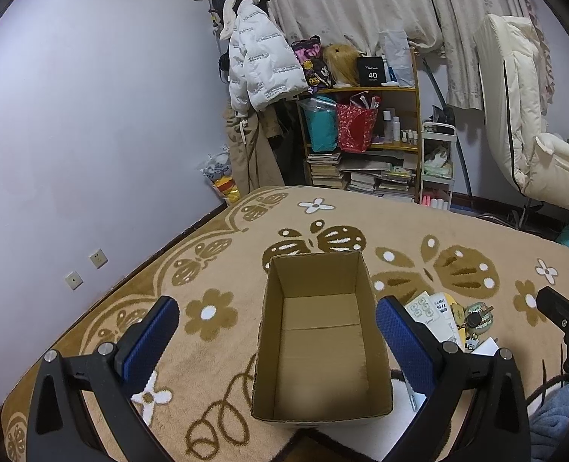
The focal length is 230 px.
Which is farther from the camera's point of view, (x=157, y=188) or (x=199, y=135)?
(x=199, y=135)

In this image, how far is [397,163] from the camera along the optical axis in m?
1.194

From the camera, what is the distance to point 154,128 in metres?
1.111

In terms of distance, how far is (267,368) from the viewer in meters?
0.262

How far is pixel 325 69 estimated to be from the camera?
3.523 feet

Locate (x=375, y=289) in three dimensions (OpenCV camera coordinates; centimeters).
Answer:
(17.3, 11.0, 40.8)

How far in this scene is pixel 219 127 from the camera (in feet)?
4.810

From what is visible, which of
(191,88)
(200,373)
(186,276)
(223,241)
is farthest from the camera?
(191,88)

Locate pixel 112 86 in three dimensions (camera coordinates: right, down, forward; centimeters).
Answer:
(-93.1, -79.0, 82.4)

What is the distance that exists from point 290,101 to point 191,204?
0.904 metres

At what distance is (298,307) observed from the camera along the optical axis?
405 mm

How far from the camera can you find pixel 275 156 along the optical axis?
145.8cm

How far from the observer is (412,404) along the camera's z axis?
0.725ft

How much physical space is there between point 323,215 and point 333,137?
0.741 meters

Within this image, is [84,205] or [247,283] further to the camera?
[84,205]

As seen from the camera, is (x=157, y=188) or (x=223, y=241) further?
(x=157, y=188)

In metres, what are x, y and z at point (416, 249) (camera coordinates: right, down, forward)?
(0.296, 0.041, 0.465)

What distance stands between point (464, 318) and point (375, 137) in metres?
1.100

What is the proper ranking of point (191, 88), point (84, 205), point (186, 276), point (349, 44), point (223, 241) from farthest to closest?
point (191, 88), point (349, 44), point (84, 205), point (223, 241), point (186, 276)

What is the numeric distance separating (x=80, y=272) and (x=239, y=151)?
1.184 meters

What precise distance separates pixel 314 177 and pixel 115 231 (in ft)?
4.042

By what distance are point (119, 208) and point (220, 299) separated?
1.024 m

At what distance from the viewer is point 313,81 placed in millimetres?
1082
